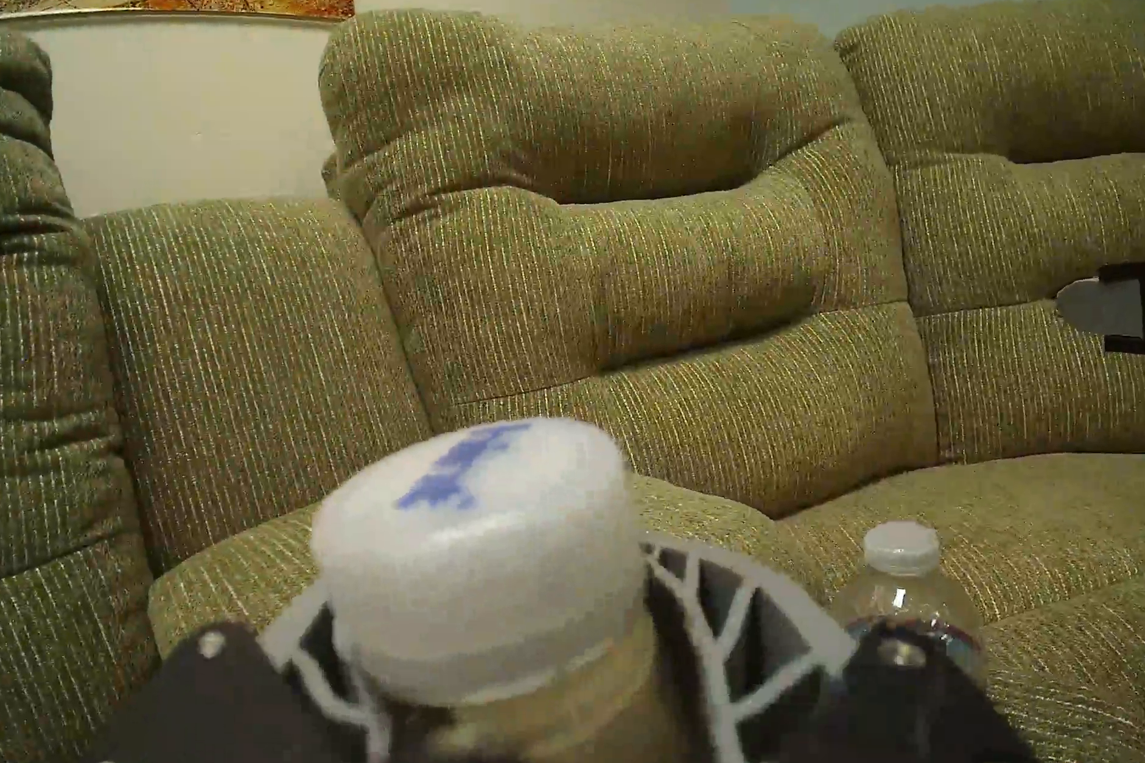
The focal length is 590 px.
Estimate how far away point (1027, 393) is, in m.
0.685
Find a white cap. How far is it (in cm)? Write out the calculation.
Location: (903, 549)
Edge pixels: (864, 548), (939, 548)
Apparent size = 939 − 864 = 75 px
Real size ≈ 2.7 cm
Depth = focal length × real size / apparent size = 590 × 2.7 / 75 = 21.2 cm
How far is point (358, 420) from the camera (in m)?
0.596
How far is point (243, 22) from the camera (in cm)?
80.9
